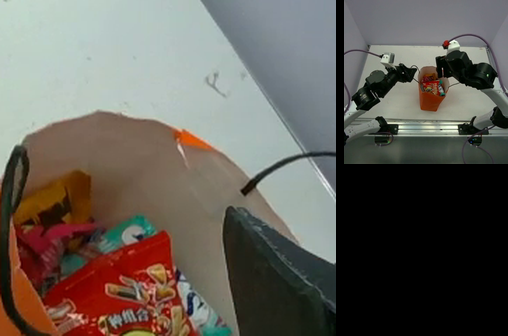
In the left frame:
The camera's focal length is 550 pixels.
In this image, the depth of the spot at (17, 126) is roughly 623 millimetres.
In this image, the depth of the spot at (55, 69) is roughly 699 millimetres.
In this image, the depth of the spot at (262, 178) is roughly 769 millimetres.
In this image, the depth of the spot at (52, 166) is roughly 369 millimetres.
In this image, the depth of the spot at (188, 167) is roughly 394 millimetres.
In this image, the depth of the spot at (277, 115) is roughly 917 millimetres.
